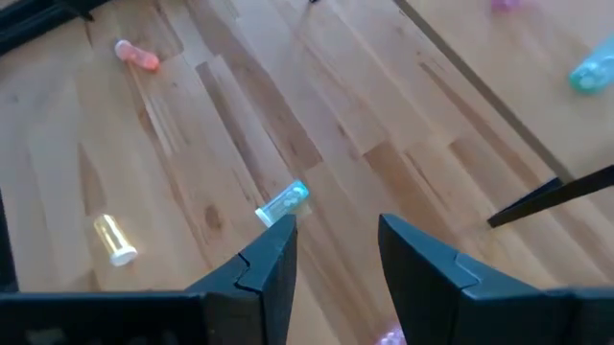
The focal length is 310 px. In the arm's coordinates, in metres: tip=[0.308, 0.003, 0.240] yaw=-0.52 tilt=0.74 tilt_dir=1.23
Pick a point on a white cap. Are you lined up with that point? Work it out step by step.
White cap: at (127, 253)
Where the gripper would land if it went straight down: (359, 271)
Gap right in the image ~ -0.269 m
Gap up in the image ~ 0.018 m
Image right, in the arm's axes = (cos(yaw), sin(yaw)) = (cos(-0.52), sin(-0.52)) = (0.868, -0.497)
Image up, in the arm's axes = (-sin(yaw), cos(yaw)) = (0.497, 0.868)
Move = gap right * image right + gap up * image up = -0.269 * (0.868, -0.497) + 0.018 * (0.497, 0.868) = (-0.225, 0.149) m
New position = tip + move = (0.308, 0.003) + (-0.225, 0.149) = (0.083, 0.152) m
Length of the move = sqrt((-0.225)**2 + 0.149**2) = 0.270 m
Lined up (within 0.02 m)? 0.270 >= 0.02, so no
